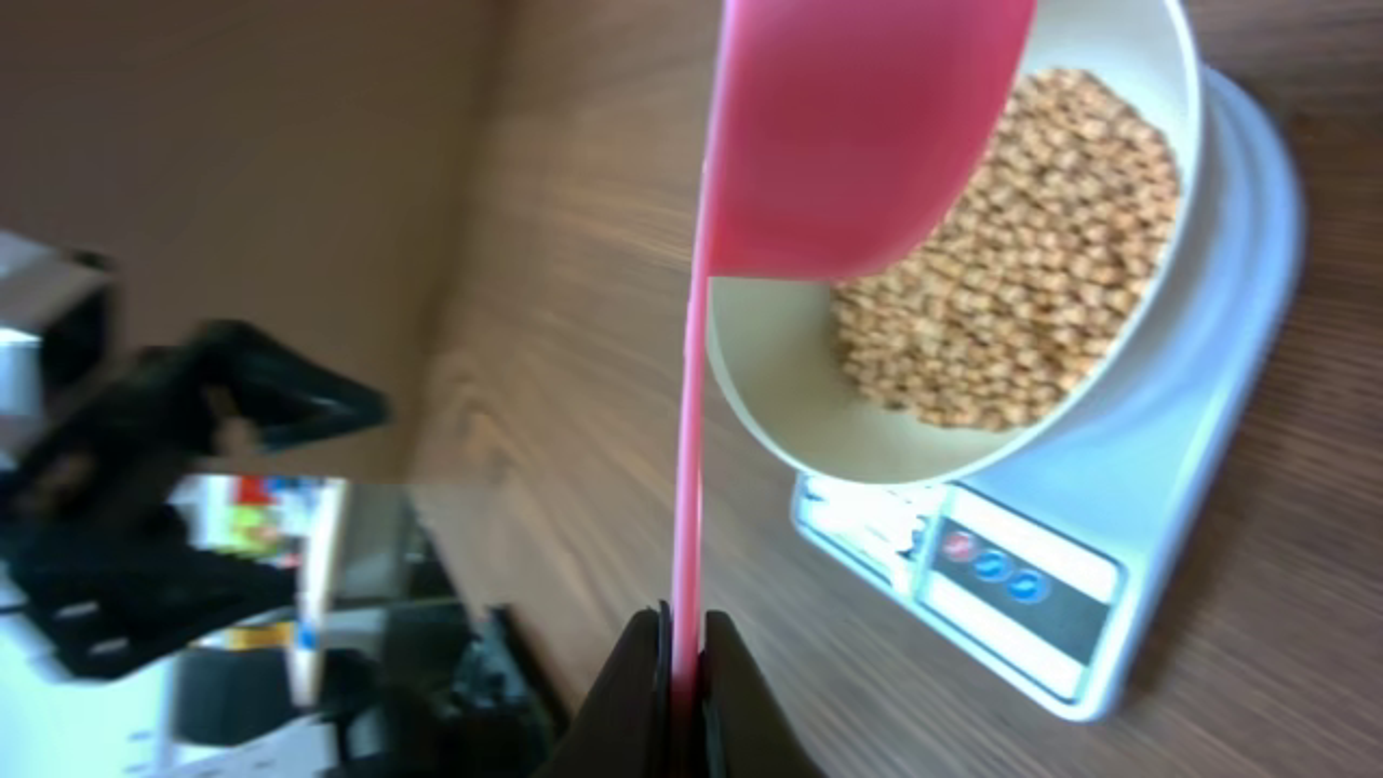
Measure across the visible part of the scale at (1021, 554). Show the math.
Physical size: about 17.4 cm
Edge pixels: (927, 621), (1302, 247)
Size in the image = sqrt((1302 - 927)^2 + (621 - 247)^2) = 530 px
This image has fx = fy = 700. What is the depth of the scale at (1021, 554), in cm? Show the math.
Distance = focal length * physical size / size in the image = 700 * 17.4 / 530 = 23.0 cm
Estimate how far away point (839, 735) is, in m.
0.327
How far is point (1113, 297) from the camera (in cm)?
20.0
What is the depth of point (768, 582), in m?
0.376
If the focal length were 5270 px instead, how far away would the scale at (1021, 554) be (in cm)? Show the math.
Distance = focal length * physical size / size in the image = 5270 * 17.4 / 530 = 173.0 cm
